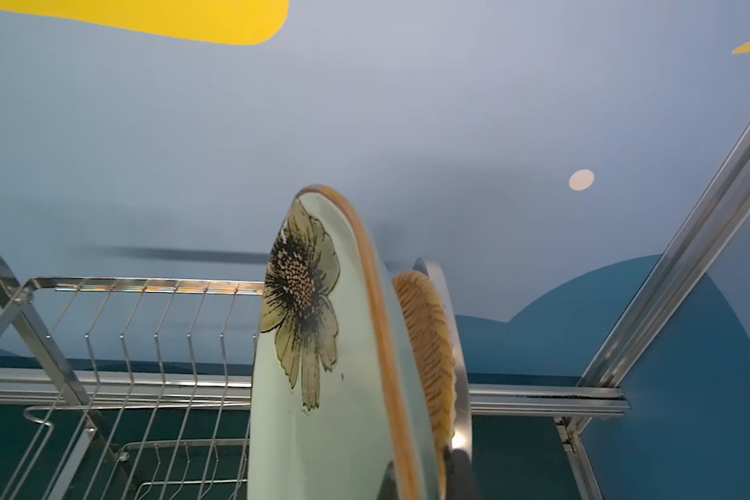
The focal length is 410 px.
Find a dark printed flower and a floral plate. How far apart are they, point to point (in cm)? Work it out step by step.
Dark printed flower: pixel (305, 263), depth ~ 17.1 cm
Floral plate: pixel (337, 398), depth ~ 15.2 cm
Difference across the image ~ 4.9 cm
Depth difference = 17.1 - 15.2 = 1.9 cm
Distance = sqrt(difference across the image**2 + depth difference**2) = sqrt(4.9**2 + 1.9**2) = 5.3 cm
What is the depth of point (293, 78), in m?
0.352
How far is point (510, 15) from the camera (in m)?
0.336
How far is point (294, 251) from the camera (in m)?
0.178
